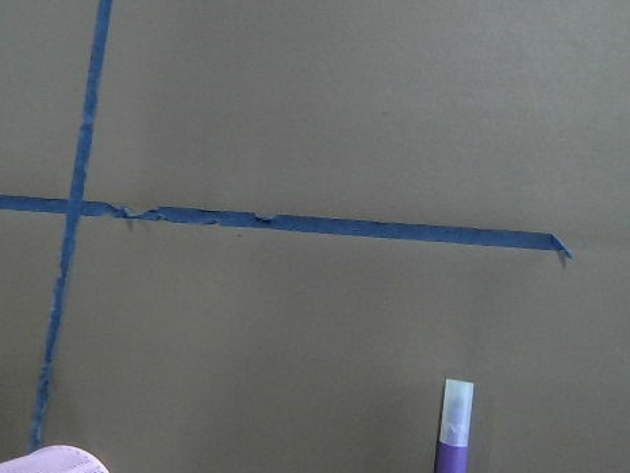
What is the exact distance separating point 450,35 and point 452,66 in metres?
0.02

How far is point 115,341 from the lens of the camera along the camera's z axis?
40.1cm

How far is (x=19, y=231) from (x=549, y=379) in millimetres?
352

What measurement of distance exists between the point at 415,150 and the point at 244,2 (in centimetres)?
15.8

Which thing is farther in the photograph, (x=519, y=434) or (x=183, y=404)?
(x=183, y=404)

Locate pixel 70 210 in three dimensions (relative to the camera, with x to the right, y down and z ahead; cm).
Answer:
(-16.5, -1.8, 42.1)

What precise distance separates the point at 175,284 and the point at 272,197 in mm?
84

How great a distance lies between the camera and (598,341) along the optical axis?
0.36 m

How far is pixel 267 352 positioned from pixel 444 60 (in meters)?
0.22

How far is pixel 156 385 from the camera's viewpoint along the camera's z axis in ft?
1.29

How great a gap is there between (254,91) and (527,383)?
0.25 m

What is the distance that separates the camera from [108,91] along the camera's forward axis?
43.1cm

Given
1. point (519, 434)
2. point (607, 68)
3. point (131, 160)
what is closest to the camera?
point (519, 434)

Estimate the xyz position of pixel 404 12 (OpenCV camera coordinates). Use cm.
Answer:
(5.8, -14.6, 40.8)

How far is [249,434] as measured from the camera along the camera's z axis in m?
0.38

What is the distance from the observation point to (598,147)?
1.235ft

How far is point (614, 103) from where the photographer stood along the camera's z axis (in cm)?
37.9

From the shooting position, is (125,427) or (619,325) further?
(125,427)

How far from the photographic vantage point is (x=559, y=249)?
14.56 inches

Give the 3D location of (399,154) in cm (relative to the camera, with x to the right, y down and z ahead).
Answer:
(5.3, -5.1, 39.4)

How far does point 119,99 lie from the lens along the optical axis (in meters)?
0.43

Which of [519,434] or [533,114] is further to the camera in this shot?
[533,114]

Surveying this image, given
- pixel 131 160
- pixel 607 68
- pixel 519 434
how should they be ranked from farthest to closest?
1. pixel 131 160
2. pixel 607 68
3. pixel 519 434
